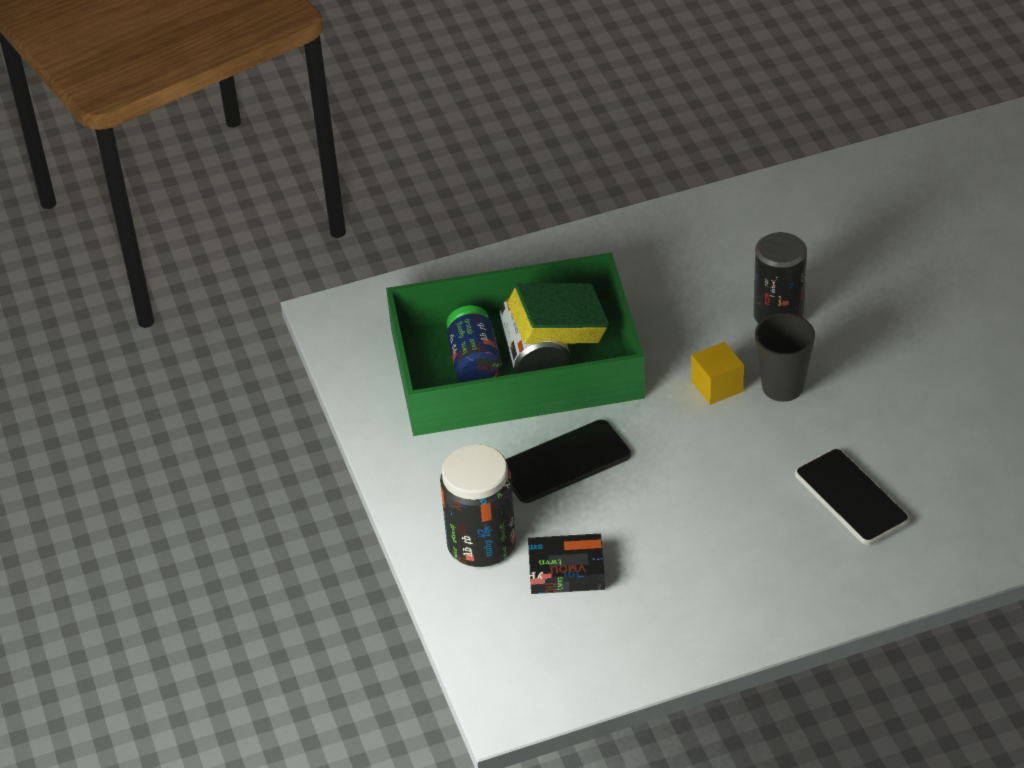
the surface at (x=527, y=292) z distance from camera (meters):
3.07
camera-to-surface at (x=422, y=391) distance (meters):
3.02
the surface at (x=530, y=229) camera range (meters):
4.24
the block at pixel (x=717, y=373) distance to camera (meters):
3.05
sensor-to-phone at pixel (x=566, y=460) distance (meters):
3.01
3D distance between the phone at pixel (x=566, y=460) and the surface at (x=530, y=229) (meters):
1.28
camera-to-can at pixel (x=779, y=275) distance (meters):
3.09
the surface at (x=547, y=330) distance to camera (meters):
3.05
